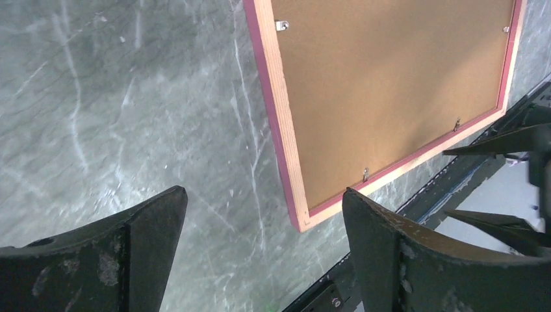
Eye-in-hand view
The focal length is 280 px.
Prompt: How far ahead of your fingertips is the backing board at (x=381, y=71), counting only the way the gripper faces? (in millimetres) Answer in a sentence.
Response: Only counting the approach direction, the backing board at (x=381, y=71) is forward of the fingertip plane by 210 mm.

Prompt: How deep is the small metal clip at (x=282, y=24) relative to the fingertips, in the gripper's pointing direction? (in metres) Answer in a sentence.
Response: Along the tool axis, the small metal clip at (x=282, y=24) sits beyond the tool tip by 0.166 m.

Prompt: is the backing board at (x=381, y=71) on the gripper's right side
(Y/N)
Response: Y.

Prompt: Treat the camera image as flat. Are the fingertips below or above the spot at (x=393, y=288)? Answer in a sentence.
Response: The fingertips appear above the spot at (x=393, y=288) in the camera image.

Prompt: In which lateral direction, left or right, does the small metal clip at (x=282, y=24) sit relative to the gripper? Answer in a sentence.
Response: To bring the tool in line with the small metal clip at (x=282, y=24), nudge it right.

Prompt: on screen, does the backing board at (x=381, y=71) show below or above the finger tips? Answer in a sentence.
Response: In the picture, the backing board at (x=381, y=71) is above the finger tips.

